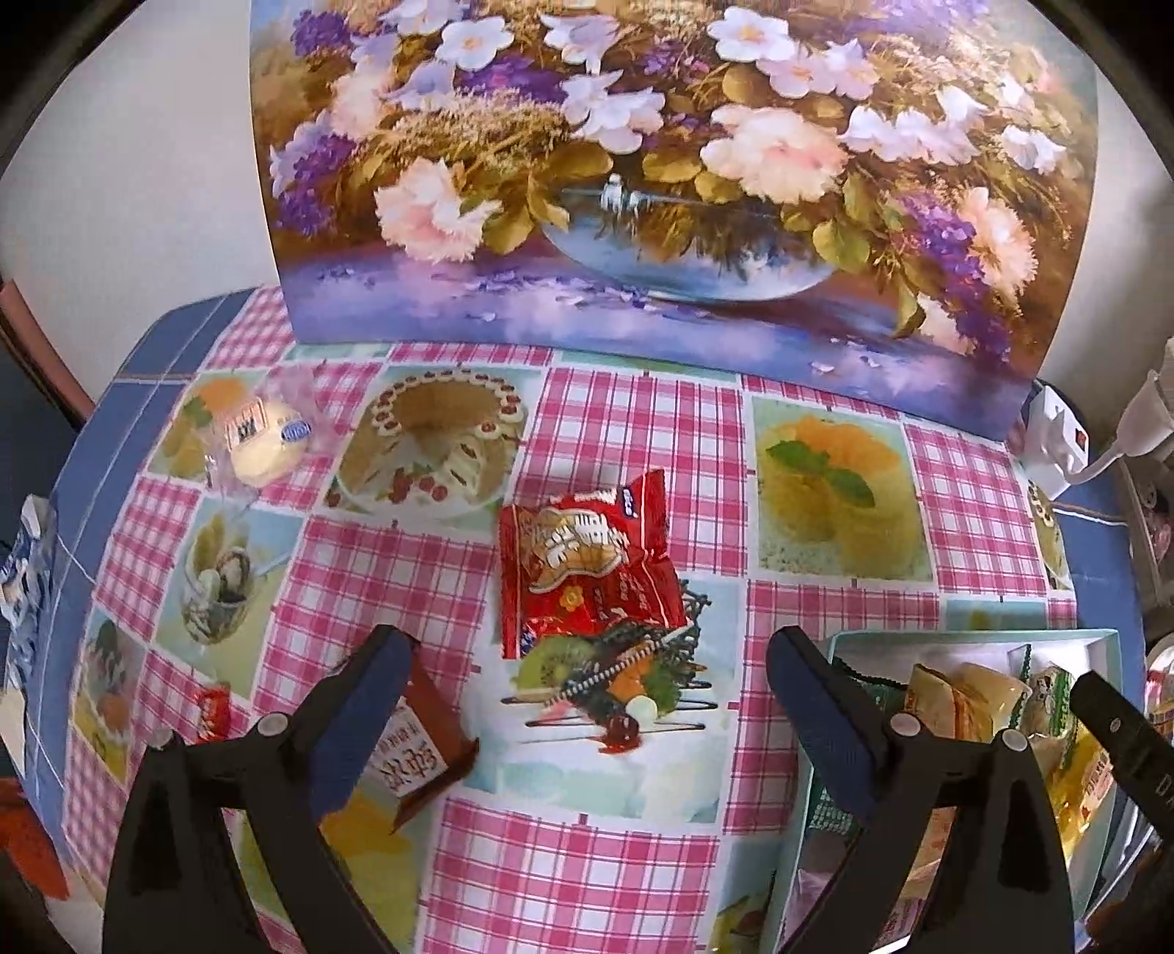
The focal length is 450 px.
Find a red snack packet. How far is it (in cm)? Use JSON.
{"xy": [588, 558], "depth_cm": 17.5}
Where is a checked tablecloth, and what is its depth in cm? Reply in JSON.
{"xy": [610, 867], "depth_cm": 14.8}
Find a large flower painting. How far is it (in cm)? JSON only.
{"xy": [661, 177], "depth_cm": 19.4}
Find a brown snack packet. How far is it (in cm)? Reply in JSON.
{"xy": [419, 756], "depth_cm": 15.3}
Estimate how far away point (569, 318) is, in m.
0.269
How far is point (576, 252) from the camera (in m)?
0.236
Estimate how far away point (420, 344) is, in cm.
30.3
